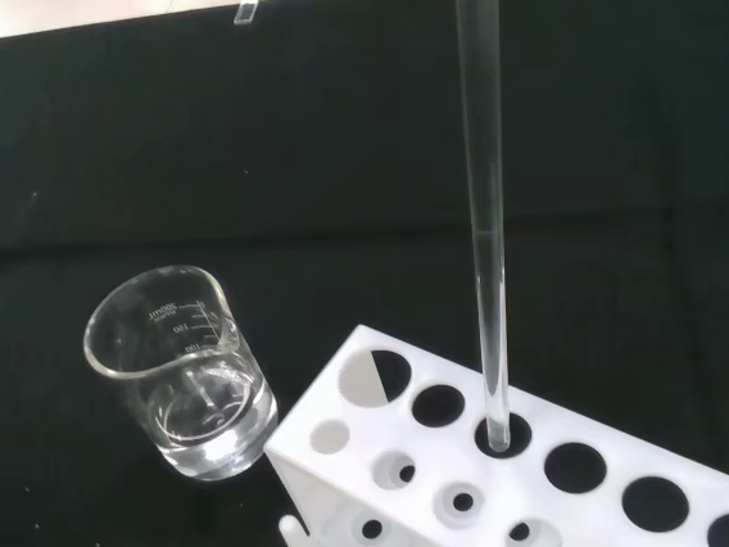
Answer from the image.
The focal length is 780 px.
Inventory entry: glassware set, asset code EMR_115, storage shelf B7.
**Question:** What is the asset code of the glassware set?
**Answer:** The asset code is EMR_115.

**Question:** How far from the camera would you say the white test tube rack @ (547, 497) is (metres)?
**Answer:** 0.279 metres

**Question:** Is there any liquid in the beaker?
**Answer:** Yes, some clear liquid.

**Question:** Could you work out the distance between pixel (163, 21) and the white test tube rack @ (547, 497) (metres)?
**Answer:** 0.676 metres

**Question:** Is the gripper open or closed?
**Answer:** Can't tell; the gripper's jaws aren't clearly visible.

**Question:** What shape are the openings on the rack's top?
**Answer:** The openings are round.

